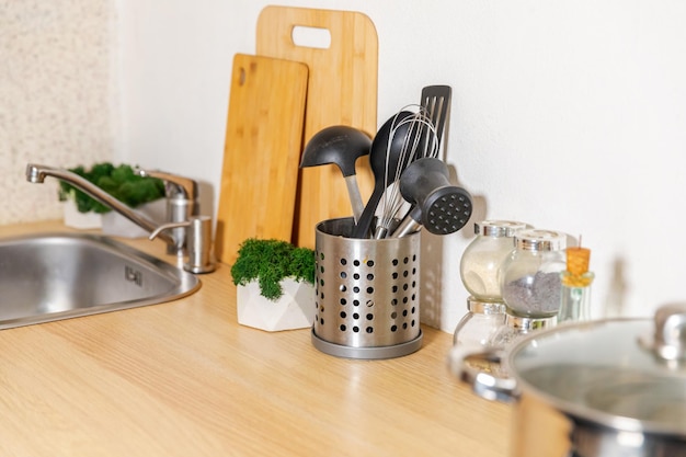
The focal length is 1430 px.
Question: Find the distance between the white ceramic planter at (278, 309) and the spice jar with dark seeds at (534, 273).
Answer: Approx. 0.36 metres

Question: Guess how far the stainless steel utensil holder is from the lens.
Answer: Approx. 1.58 metres

Question: what depth is the spice jar with dark seeds at (534, 273) at
Answer: Approx. 1.47 metres

Question: Give me the direct distance from the stainless steel utensil holder at (366, 294) to the surface at (562, 193).
Answer: Approx. 0.24 metres

